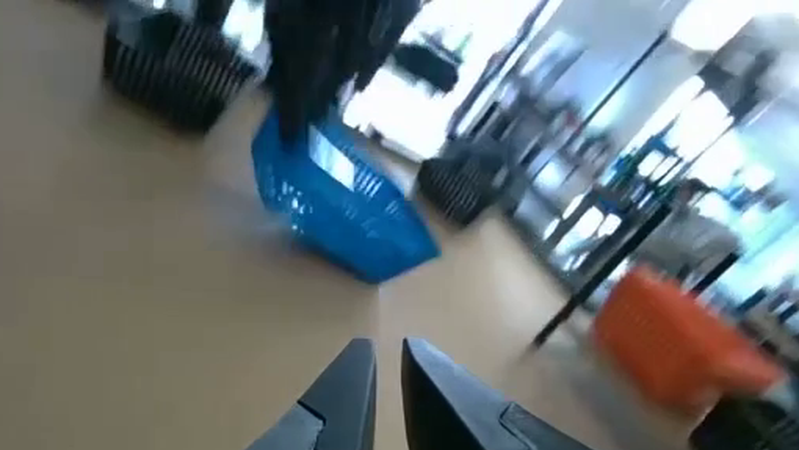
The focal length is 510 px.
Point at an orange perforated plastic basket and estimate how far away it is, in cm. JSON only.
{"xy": [686, 358], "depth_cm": 40.9}
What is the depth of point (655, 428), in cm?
41.6
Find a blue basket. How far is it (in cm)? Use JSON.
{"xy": [348, 210], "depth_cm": 34.3}
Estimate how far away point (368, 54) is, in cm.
31.2
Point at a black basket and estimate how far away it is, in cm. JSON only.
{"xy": [177, 69], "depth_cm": 37.6}
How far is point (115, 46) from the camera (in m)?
0.369
